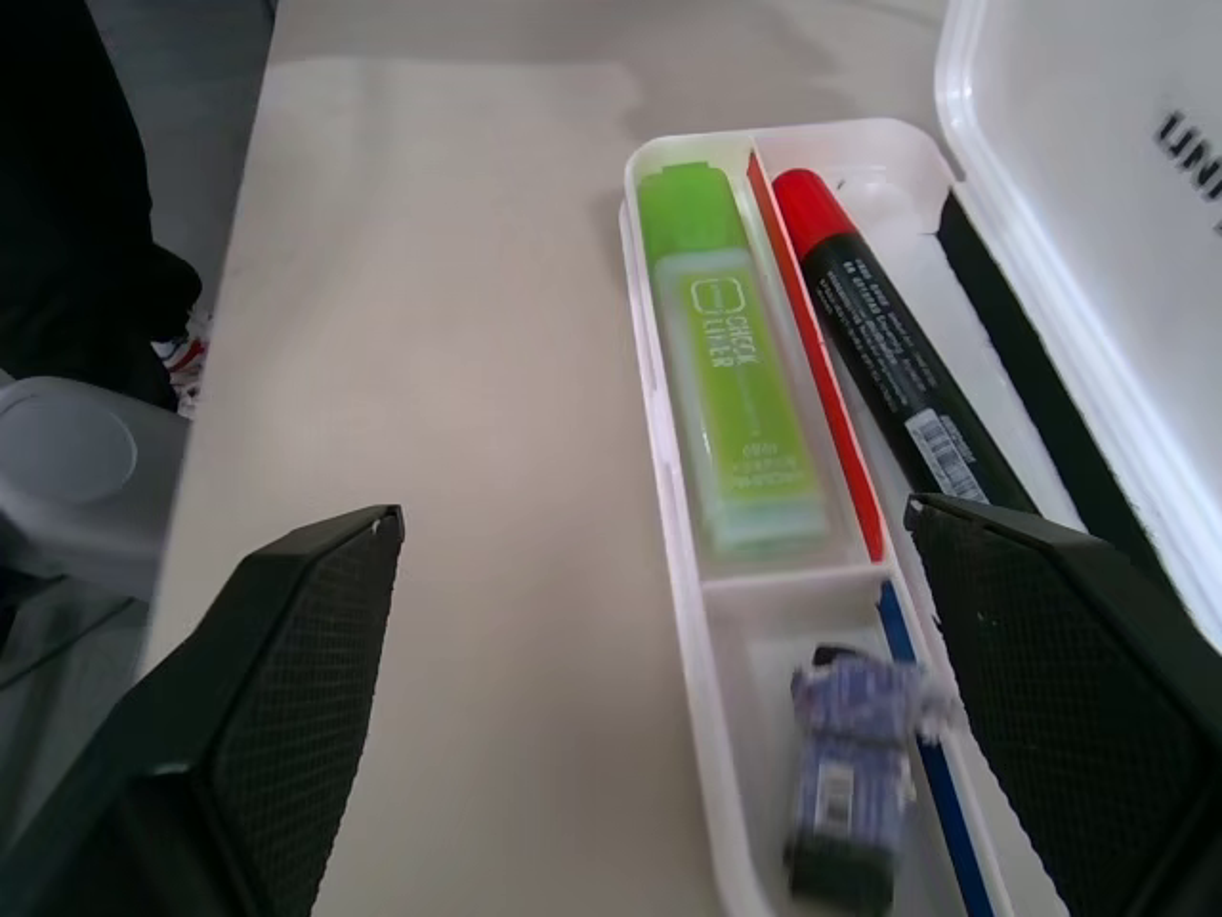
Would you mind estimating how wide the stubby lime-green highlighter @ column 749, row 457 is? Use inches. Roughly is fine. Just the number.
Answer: 1
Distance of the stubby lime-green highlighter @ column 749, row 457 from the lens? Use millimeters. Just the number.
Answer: 167
